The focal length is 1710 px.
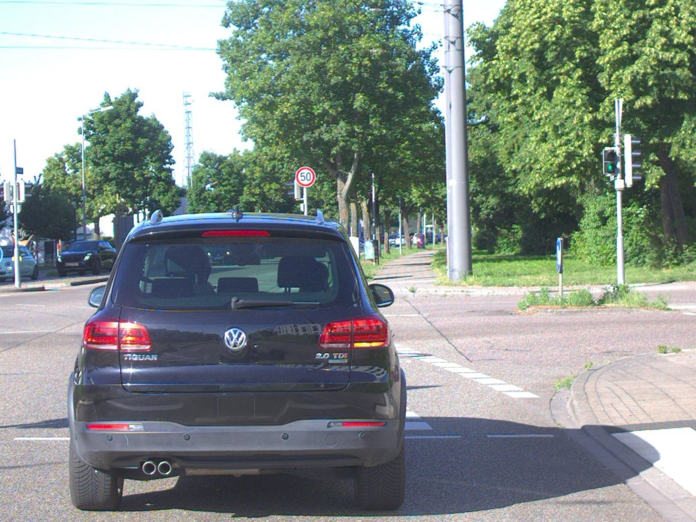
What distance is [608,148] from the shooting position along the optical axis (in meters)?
40.5

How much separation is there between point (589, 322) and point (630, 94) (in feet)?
44.2

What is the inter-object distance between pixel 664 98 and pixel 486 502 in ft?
101

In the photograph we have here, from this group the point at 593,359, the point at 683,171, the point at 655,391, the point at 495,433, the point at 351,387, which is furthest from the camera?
the point at 683,171

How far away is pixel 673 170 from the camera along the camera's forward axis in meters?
40.9

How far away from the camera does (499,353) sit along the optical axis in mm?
21684

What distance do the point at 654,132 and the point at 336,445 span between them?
33440mm

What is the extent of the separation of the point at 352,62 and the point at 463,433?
145 ft

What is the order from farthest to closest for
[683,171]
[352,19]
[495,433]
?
[352,19] → [683,171] → [495,433]

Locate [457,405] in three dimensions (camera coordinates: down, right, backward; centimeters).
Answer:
(128, 98, -1525)

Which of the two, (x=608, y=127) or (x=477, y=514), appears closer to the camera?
(x=477, y=514)

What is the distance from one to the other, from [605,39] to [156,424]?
34251mm

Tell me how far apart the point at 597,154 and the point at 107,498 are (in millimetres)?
32375

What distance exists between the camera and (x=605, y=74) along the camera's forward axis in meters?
44.5

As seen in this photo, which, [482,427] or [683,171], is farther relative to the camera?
[683,171]

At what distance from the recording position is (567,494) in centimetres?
1028

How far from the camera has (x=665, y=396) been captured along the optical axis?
14543mm

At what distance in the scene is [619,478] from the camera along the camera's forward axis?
11.0 meters

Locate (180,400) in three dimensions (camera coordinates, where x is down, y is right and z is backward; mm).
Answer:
(690, -831, -8490)

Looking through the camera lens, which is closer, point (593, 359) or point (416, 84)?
point (593, 359)

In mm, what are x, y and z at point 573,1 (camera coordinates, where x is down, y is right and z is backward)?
(-6122, 5353, -40803)

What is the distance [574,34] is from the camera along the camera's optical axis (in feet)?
130

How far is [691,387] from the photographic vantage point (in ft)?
49.6
